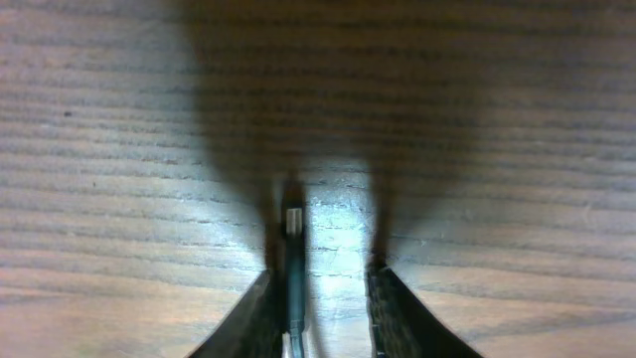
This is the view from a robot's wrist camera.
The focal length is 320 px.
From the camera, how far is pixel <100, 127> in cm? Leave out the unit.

7.1

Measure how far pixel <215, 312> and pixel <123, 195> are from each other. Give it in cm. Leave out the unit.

5.0

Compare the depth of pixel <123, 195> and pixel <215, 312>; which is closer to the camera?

pixel <123, 195>

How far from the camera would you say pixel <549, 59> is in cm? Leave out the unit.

6.0

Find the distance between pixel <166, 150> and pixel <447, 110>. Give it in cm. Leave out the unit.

6.2

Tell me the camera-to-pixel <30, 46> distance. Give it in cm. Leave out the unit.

6.2

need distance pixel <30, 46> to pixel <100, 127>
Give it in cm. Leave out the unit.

1.9

